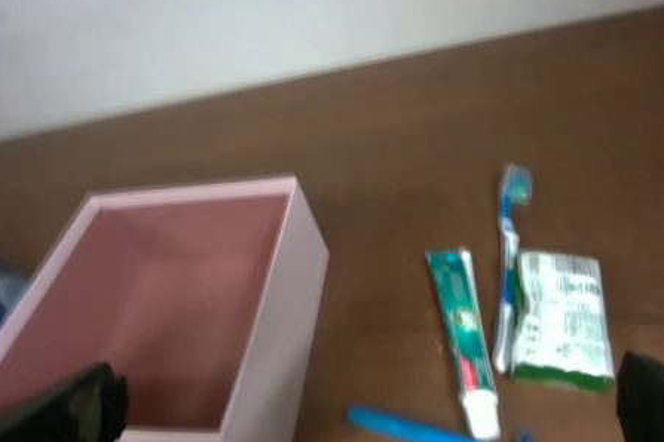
State the lateral offset of the toothpaste tube at x=461, y=334 with respect to the gripper tips. Measure in millimetres. No need to be exact.
Right by 73 mm.
Along the gripper's pointing direction, would the green packet at x=562, y=316 lie beyond a 300 mm advance? (yes/no)
No.
From fingertips to the toothbrush at x=510, y=257, what's the distance? Measure in millimetres. No need to be exact.
298 mm.
Which way is the blue razor at x=435, y=439 from the fingertips, left or right, and how far? Measure in millimetres. No need to be exact.
Right by 52 mm.
How far does the toothpaste tube at x=461, y=334 lie from the point of view of this shot? Measure in millimetres. No need to be exact.
319 mm.
In the left-right direction, how far is the green packet at x=562, y=316 from the fingers? Measure in millimetres. No need to be exact.
Right by 132 mm.
Along the direction of approach, how far does the blue razor at x=435, y=439 lie ahead of the tips? Measure in millimetres. No need to be exact.
136 mm.
